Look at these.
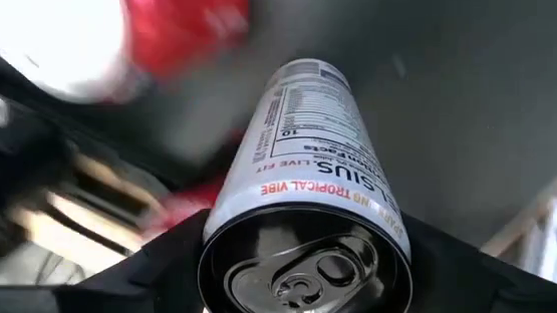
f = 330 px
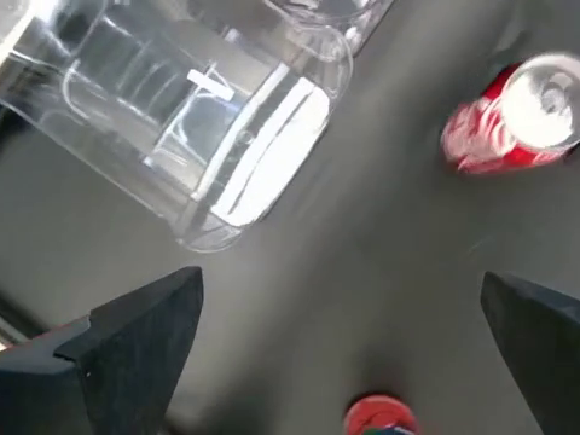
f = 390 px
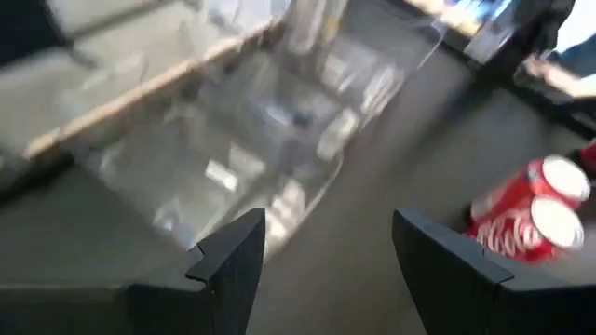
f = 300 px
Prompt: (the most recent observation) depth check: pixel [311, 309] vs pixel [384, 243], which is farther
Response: That's pixel [384, 243].

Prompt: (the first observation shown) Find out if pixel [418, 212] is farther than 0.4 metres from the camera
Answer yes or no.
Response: No.

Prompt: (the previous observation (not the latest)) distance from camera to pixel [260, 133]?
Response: 0.360 metres from the camera.

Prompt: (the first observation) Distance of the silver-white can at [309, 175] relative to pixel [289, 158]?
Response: 0.010 metres

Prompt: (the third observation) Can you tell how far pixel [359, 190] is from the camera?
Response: That's 0.417 metres.

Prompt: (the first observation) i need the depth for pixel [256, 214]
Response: Approximately 0.074 metres.

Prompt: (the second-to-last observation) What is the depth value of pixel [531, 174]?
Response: About 0.338 metres from the camera.

